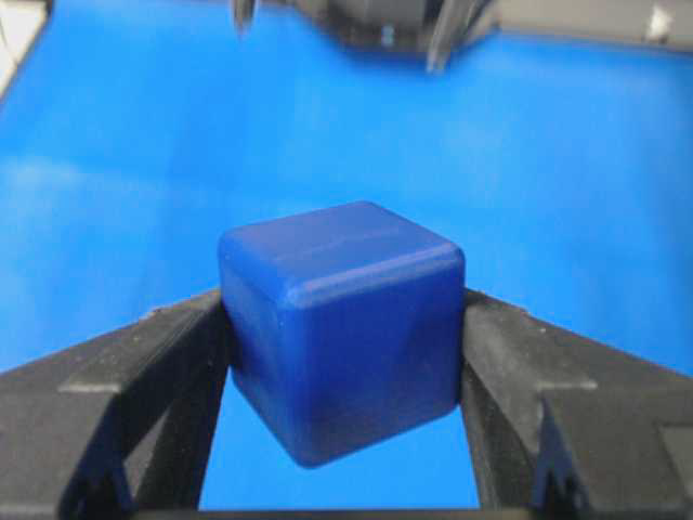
For this image, determine the depth of the spot at (680, 199).

About 55 cm

Give an estimate of the distance between the spot at (479, 405) and the spot at (469, 493).

About 31 cm

Report the depth value at the spot at (479, 405).

About 13 cm

Checking: how far is the spot at (227, 326) from my camera right now?

About 15 cm

Which is closer: the spot at (469, 493), the spot at (64, 135)?

The spot at (469, 493)

Is the camera more than 20 cm away from the spot at (582, 139)? True or false?

True

how about the spot at (76, 134), is it farther than 20 cm from the camera
True or false?

True

